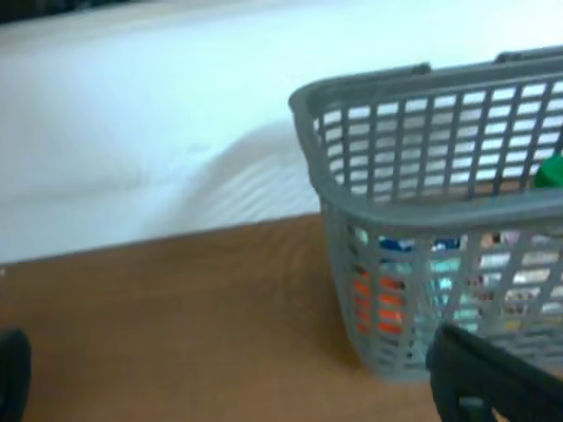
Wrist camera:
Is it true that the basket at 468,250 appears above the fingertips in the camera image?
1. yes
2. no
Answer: 1. yes
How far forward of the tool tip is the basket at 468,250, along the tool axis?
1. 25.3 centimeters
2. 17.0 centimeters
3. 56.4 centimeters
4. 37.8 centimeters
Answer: 2. 17.0 centimeters
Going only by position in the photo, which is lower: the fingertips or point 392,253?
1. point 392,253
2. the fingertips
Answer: 2. the fingertips
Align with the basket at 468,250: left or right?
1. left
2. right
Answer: 2. right
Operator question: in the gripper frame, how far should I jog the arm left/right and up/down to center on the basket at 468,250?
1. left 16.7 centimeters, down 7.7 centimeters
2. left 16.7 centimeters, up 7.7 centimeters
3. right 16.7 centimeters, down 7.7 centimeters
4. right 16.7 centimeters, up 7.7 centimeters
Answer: 3. right 16.7 centimeters, down 7.7 centimeters
